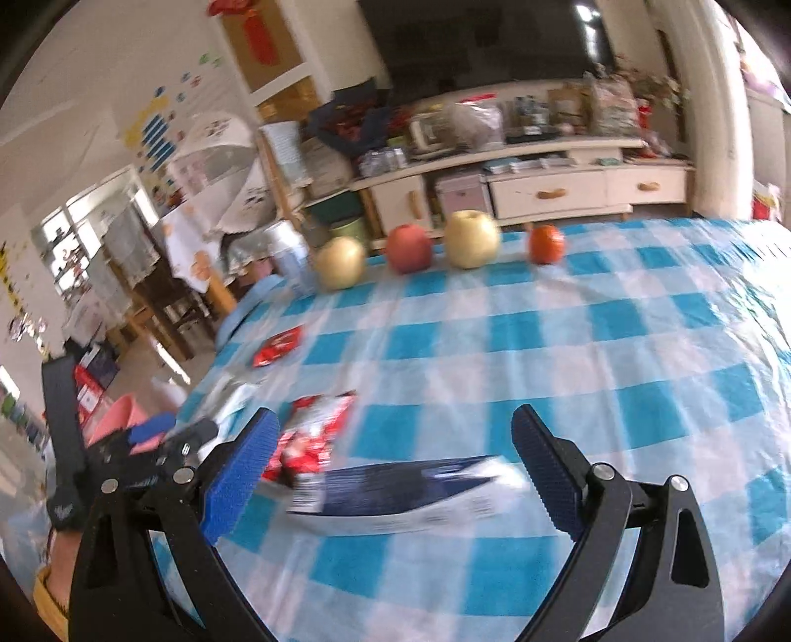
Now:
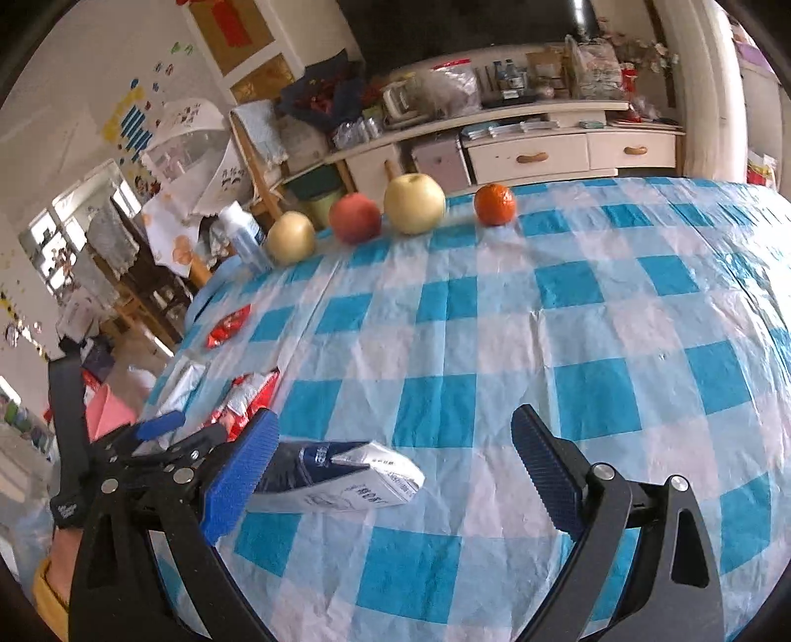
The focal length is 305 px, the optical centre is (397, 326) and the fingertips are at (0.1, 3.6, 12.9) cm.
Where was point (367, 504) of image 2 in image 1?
[469, 517]
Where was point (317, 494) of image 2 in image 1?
[433, 511]
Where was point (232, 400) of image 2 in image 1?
[303, 423]
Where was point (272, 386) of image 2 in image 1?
[347, 409]
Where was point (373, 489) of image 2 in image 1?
[490, 500]
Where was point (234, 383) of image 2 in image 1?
[297, 405]
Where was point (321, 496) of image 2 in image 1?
[435, 513]
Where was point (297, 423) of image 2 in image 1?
[379, 444]
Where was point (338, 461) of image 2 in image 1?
[465, 476]
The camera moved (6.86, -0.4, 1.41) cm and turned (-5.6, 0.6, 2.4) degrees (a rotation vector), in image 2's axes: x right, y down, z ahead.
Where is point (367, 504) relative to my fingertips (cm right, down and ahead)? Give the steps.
In image 1: (469, 517)
Lens distortion: too large to triangulate
Estimated depth ≈ 16.1 cm
Right of the camera ≈ -1.9 cm
Down from the camera ≈ 10.8 cm
From the fingertips = (right, down, depth) - fingertips = (-1.9, 10.8, 16.1) - (0.1, 3.6, 12.9) = (-2.0, 7.2, 3.2) cm
If I closed now, would that point be between the fingertips? no
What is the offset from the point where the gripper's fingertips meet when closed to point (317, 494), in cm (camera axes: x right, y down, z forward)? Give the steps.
In image 1: (433, 511)
Lens distortion: too large to triangulate
Estimated depth ≈ 15.2 cm
Right of the camera ≈ -4.6 cm
Down from the camera ≈ 9.6 cm
From the fingertips = (right, down, depth) - fingertips = (-4.6, 9.6, 15.2) - (0.1, 3.6, 12.9) = (-4.7, 6.0, 2.3) cm
If I closed now, would that point be between the fingertips? no
